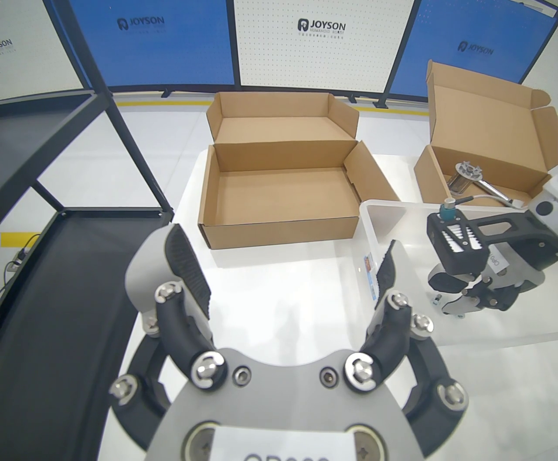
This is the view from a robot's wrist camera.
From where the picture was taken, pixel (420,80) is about 70.7 inches away.
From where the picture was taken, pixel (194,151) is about 59.7 inches away.
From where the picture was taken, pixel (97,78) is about 13.8 inches away.
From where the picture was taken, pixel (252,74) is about 67.6 inches away.
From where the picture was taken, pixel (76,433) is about 11.9 inches away.
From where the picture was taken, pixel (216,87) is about 73.2 inches away.
